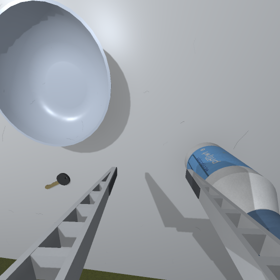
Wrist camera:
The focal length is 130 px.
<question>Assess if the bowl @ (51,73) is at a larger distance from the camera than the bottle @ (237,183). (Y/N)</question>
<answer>Y</answer>
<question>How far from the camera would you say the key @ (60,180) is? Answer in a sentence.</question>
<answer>Seen from the camera, the key @ (60,180) lies at a depth of 9.1 inches.</answer>
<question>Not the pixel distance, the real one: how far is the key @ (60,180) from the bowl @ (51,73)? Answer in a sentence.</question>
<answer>The distance from the key @ (60,180) to the bowl @ (51,73) is 6.8 inches.</answer>
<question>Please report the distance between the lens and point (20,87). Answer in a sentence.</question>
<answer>Seen from the camera, point (20,87) lies at a depth of 7.0 inches.</answer>
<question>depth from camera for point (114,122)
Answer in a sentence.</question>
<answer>Point (114,122) has a depth from the camera of 7.7 inches.</answer>
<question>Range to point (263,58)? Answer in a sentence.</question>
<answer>The distance between the camera and point (263,58) comes out to 6.1 inches.</answer>
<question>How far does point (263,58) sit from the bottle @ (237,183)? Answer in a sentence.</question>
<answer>The real-world distance between the bottle @ (237,183) and point (263,58) is approximately 6.1 inches.</answer>
